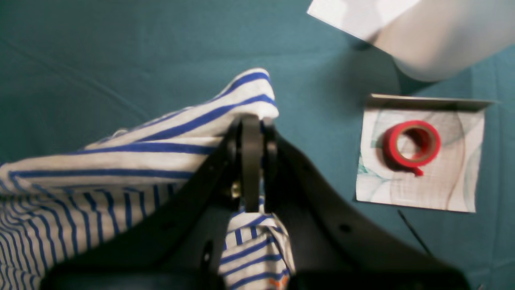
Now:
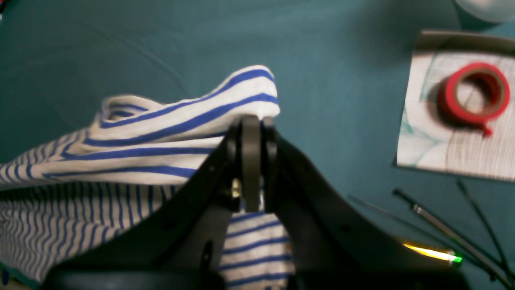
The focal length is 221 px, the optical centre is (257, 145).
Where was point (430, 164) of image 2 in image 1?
[380, 197]
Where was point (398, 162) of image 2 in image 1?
[357, 197]
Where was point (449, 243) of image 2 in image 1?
hidden
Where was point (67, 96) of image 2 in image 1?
out of view
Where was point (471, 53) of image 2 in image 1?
[408, 110]
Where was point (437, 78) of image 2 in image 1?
[383, 128]
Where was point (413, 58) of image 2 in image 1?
[365, 112]
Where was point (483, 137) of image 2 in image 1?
[415, 177]
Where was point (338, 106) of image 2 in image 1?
[306, 150]
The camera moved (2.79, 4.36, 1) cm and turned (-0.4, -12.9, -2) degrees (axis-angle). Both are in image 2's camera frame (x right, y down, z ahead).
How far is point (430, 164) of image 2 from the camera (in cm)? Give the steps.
In image 1: (380, 197)
Lens distortion: small
Corrected for the turn = (380, 197) rotated by (0.4, 12.9, 2) degrees = (453, 210)
Disparity in y = 210 − 164 = 46 px
Pixels from centre = 210 − 145 = 65 px
Depth = (focal length × move down − pixels from centre × move ahead) ÷ disparity = (221 × 4.36 − 65 × 1) ÷ 46 = (963.56 − 65) ÷ 46 = 898.56 ÷ 46 = 19.5 cm
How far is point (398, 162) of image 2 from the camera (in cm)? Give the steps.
In image 1: (357, 197)
Lens distortion: small
Corrected for the turn = (357, 197) rotated by (0.4, 12.9, 2) degrees = (422, 208)
Disparity in y = 208 − 162 = 46 px
Pixels from centre = 208 − 145 = 63 px
Depth = (focal length × move down − pixels from centre × move ahead) ÷ disparity = (221 × 4.36 − 63 × 1) ÷ 46 = (963.56 − 63) ÷ 46 = 900.56 ÷ 46 = 19.6 cm
